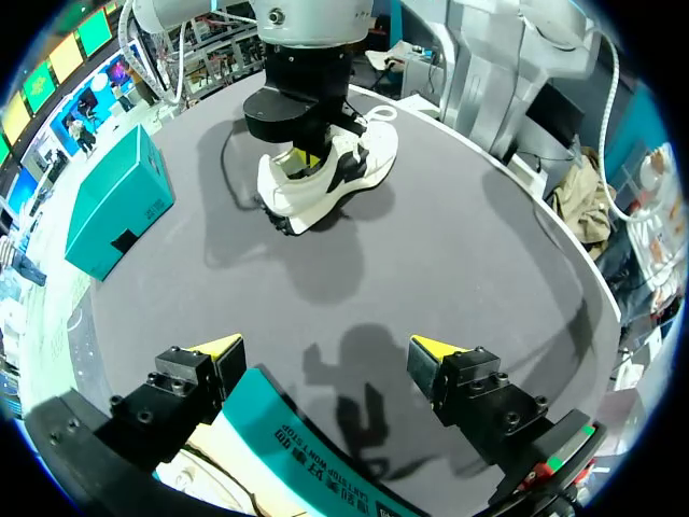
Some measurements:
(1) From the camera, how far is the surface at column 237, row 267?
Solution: Around 0.332 m
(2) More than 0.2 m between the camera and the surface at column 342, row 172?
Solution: Yes
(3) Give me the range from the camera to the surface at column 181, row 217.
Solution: Around 0.388 m
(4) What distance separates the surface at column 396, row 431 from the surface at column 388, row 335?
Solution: Around 0.134 m
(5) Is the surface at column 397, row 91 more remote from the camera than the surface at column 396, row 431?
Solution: Yes
